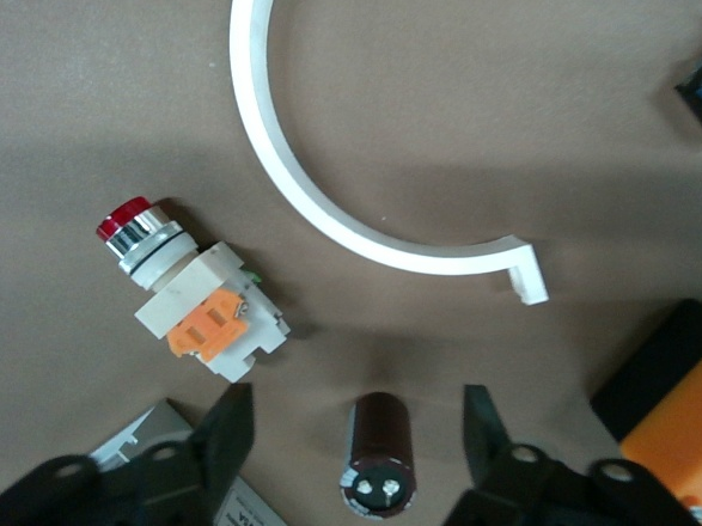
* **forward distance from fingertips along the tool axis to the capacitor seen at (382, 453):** 1.4 cm
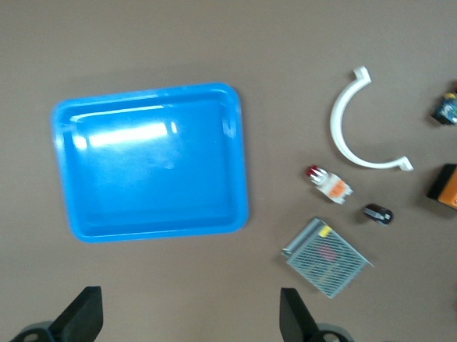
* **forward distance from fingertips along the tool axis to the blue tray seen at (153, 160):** 41.1 cm
